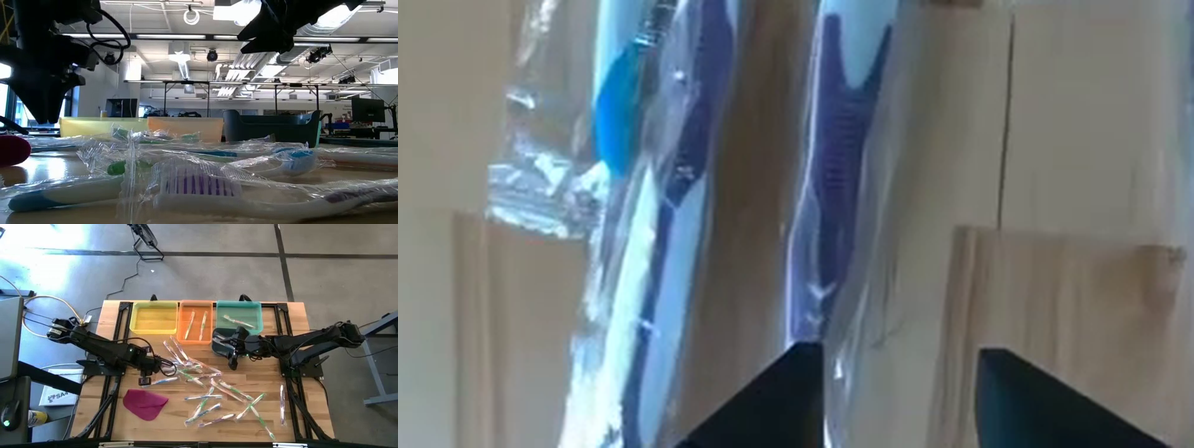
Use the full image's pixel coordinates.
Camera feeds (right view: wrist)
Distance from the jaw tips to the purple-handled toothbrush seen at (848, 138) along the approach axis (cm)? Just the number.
3.9

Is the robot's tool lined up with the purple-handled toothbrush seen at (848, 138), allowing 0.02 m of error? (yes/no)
no

